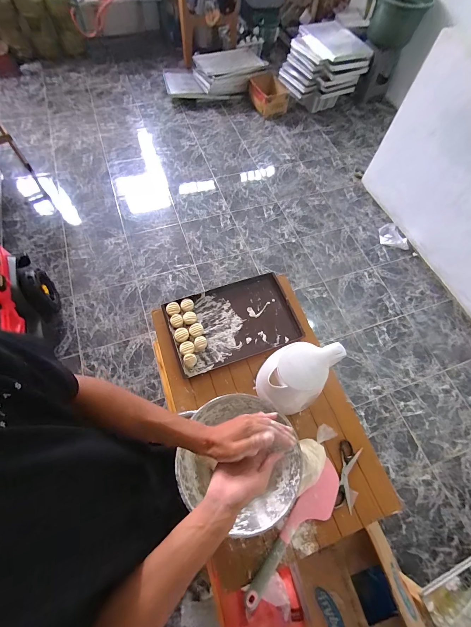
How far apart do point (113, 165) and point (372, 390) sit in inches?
93.43

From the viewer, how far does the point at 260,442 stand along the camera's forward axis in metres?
0.410

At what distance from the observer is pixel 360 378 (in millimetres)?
1488

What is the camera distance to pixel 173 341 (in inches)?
29.55

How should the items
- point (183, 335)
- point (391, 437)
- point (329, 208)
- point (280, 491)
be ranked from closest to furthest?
point (280, 491)
point (183, 335)
point (391, 437)
point (329, 208)

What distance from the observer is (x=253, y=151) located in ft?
7.666

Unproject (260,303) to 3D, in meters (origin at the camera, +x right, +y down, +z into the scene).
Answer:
(0.077, -0.029, 0.823)

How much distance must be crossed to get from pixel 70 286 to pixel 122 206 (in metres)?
0.742

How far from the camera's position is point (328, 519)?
573mm

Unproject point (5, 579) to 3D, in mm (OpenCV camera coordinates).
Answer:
(-357, 412, 396)

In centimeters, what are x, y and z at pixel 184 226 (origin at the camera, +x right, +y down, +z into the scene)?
(-37.2, -62.1, 193.7)

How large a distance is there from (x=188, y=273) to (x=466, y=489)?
1879 mm

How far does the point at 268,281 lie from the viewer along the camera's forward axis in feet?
2.757

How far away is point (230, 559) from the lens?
564 millimetres

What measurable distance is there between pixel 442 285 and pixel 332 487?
175.5cm

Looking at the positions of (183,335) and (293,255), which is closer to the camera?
(183,335)

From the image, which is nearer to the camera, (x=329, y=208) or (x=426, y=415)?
(x=426, y=415)

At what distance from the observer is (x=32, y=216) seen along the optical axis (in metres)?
1.998

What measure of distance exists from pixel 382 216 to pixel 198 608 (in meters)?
2.499

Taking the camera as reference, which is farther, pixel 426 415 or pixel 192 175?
pixel 192 175

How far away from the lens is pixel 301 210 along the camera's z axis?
2074 millimetres

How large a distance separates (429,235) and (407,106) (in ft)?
2.700

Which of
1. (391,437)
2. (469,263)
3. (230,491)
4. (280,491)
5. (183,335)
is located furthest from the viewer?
(469,263)
